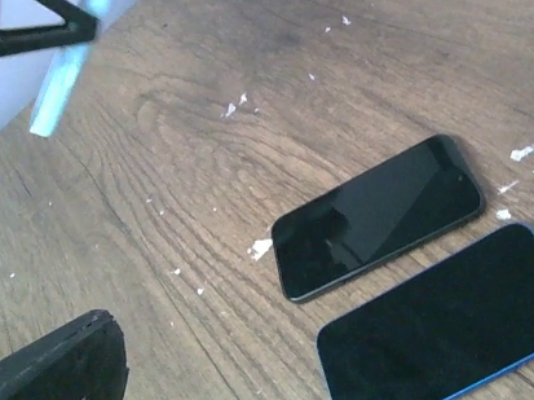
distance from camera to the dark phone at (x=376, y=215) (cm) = 34.1
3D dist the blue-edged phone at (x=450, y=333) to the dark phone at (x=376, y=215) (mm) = 93
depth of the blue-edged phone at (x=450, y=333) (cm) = 27.7
